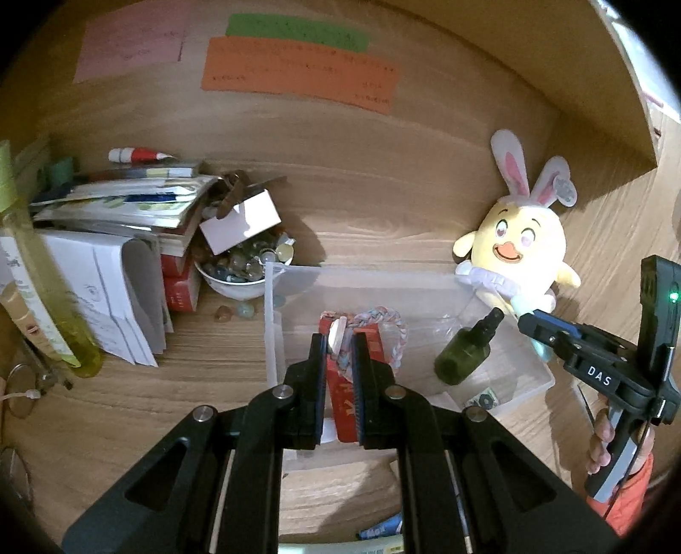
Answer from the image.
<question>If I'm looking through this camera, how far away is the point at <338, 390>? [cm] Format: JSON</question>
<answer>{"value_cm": 19.7}</answer>
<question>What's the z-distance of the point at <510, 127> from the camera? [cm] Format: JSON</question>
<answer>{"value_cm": 29.0}</answer>
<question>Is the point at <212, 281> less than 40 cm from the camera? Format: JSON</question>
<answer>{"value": true}</answer>
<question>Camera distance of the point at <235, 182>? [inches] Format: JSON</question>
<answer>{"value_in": 8.8}</answer>
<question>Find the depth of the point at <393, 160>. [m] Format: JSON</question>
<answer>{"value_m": 0.301}</answer>
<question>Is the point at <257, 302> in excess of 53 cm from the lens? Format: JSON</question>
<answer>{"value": false}</answer>
